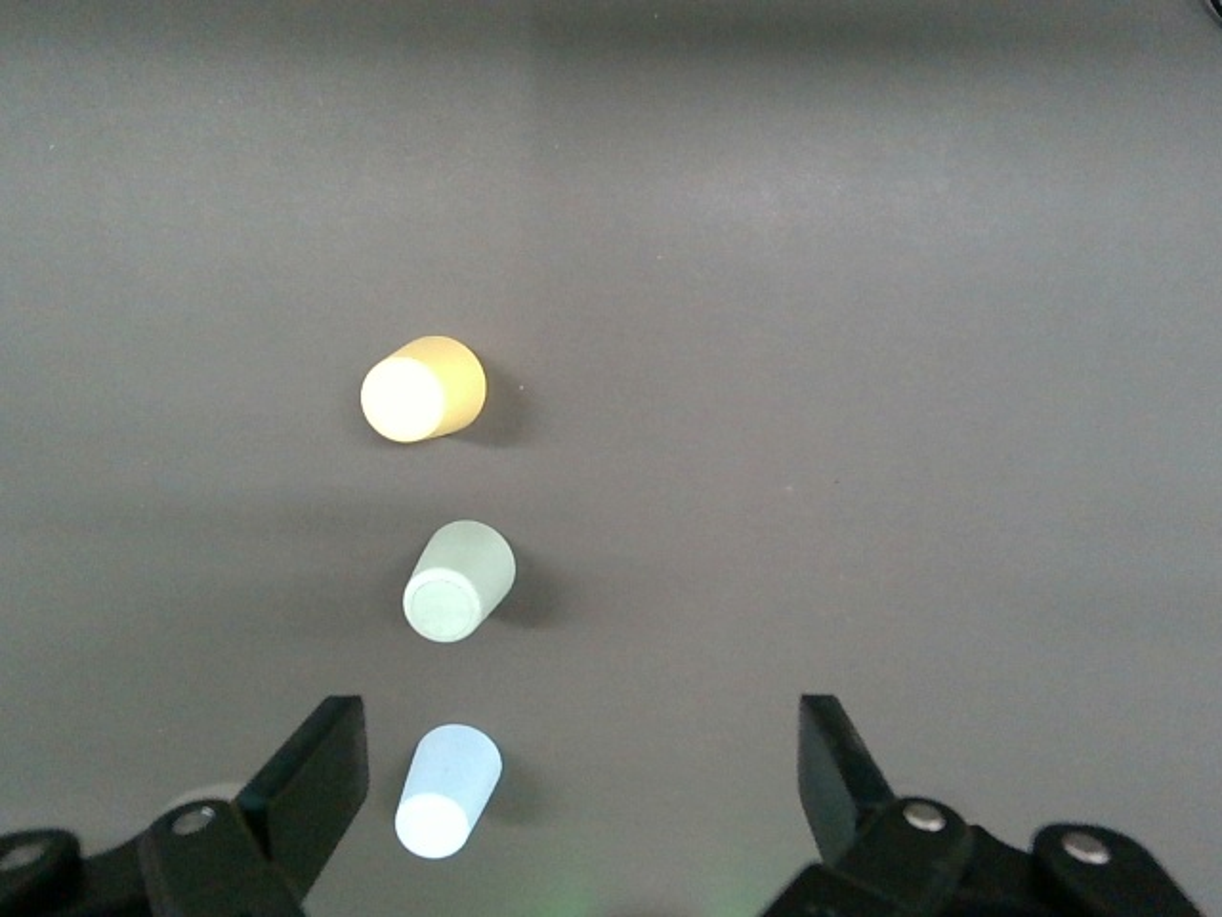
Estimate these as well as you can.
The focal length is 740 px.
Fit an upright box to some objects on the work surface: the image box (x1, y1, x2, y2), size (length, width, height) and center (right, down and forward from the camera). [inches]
yellow cylinder: [361, 336, 487, 443]; [2.6, 2.5, 3.5]; [-5.1, -2.1, 20.7] in
light blue cylinder: [395, 724, 502, 860]; [2.5, 2.2, 3.7]; [-5.0, 10.3, 23.3] in

